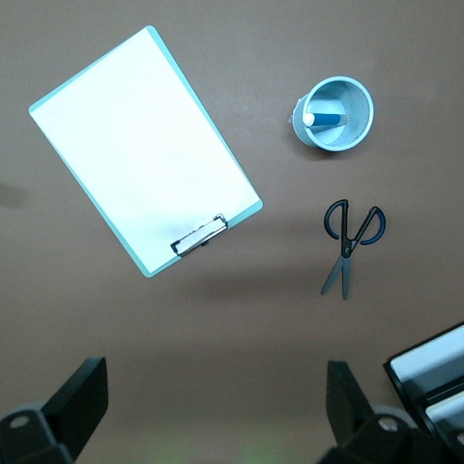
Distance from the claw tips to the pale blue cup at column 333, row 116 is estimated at 16.8 inches.
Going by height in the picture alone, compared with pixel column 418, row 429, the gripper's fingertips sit higher.
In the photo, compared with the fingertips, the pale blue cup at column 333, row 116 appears higher.
